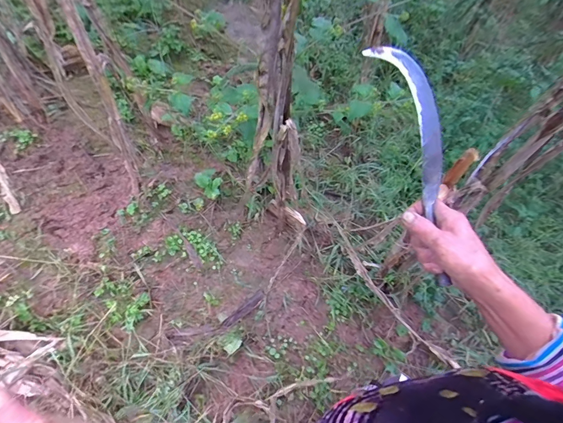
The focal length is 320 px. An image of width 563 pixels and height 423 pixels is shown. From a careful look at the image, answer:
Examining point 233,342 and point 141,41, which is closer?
point 233,342

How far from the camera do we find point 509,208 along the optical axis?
55.26 inches

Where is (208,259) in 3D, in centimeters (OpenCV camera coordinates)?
(-26.7, 17.4, 117.5)

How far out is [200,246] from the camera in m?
1.192

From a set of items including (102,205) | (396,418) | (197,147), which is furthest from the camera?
(197,147)

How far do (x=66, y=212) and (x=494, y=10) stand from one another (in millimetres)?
2220

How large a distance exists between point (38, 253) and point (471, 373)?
1.214 m

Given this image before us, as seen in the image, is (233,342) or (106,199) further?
(106,199)

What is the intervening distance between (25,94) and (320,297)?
1.331m

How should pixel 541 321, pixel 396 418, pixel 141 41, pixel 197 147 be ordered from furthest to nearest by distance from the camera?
1. pixel 141 41
2. pixel 197 147
3. pixel 541 321
4. pixel 396 418

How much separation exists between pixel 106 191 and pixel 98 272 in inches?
12.71

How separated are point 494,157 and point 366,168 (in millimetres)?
743

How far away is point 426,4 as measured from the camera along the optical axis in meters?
1.592

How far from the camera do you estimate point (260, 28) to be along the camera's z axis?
551mm

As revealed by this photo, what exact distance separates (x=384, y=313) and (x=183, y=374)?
0.722m

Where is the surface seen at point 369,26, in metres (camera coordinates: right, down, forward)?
(0.337, -0.706, 1.232)

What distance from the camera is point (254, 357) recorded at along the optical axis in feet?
3.434

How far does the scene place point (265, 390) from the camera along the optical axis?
40.59 inches

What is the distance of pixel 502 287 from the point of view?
349mm

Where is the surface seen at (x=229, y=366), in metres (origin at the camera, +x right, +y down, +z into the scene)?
(-0.170, 0.504, 1.047)

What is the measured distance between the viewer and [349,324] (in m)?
1.170

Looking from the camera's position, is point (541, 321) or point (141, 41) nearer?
point (541, 321)

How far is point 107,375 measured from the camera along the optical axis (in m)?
0.938
